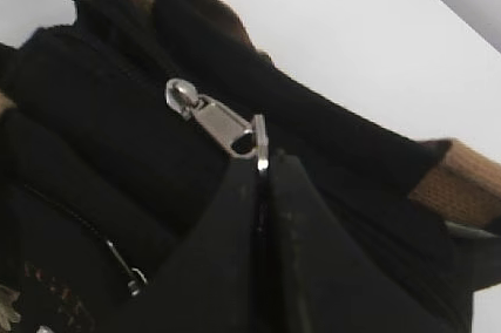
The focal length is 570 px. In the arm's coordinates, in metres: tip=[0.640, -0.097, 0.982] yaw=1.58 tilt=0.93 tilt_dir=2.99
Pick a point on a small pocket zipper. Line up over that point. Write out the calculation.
Small pocket zipper: at (122, 266)
Going straight down, the gripper lands at: (177, 317)
Gap right in the image ~ -0.029 m
Gap up in the image ~ -0.002 m
Image right, in the arm's axes = (cos(yaw), sin(yaw)) = (cos(1.58), sin(1.58)) = (-0.009, 1.000)
Image up, in the arm's axes = (-sin(yaw), cos(yaw)) = (-1.000, -0.009)
Move = gap right * image right + gap up * image up = -0.029 * (-0.009, 1.000) + (-0.002) * (-1.000, -0.009) = (0.002, -0.029) m
Goal = tip + move = (0.640, -0.097) + (0.002, -0.029) = (0.642, -0.126) m
Length of the move = sqrt(0.002**2 + (-0.029)**2) = 0.029 m
Lined up before the move (within 0.02 m)? 0.029 >= 0.02, so no
